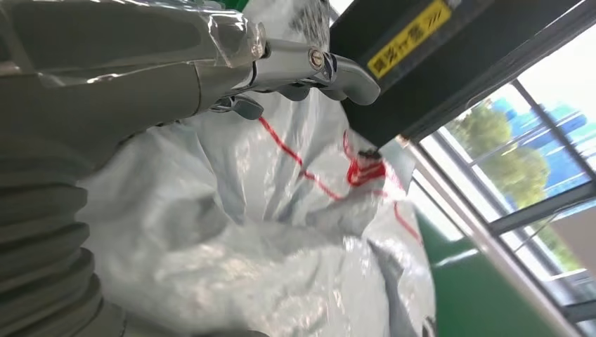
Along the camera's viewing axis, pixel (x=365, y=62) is 13.4 inches out.
